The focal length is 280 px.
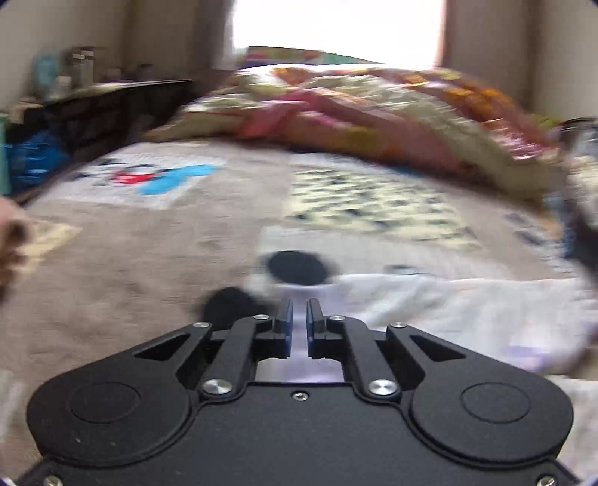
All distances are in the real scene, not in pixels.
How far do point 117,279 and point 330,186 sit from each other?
1.254ft

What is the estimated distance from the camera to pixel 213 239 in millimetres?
310

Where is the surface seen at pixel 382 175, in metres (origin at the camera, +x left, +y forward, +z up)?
(-0.187, 0.604, 0.150)

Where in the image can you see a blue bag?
(34, 157)

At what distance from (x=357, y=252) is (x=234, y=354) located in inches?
10.15

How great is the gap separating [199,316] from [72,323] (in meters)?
0.118

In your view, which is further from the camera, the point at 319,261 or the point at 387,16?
the point at 387,16

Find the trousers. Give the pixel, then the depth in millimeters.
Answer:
(449,310), 213 millimeters

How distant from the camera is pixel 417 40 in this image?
4.341ft

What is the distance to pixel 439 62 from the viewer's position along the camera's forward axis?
4.387ft

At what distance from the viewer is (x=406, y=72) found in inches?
34.37

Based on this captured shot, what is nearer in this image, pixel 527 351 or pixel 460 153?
pixel 527 351

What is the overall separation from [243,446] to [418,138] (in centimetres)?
78.2

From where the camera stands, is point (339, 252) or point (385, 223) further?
point (385, 223)

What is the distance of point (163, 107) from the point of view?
157.6cm

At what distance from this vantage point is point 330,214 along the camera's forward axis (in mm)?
396

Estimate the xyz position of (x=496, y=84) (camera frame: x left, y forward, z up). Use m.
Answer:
(-1.337, 1.313, 1.063)

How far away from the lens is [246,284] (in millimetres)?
251

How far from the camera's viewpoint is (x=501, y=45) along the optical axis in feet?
3.780
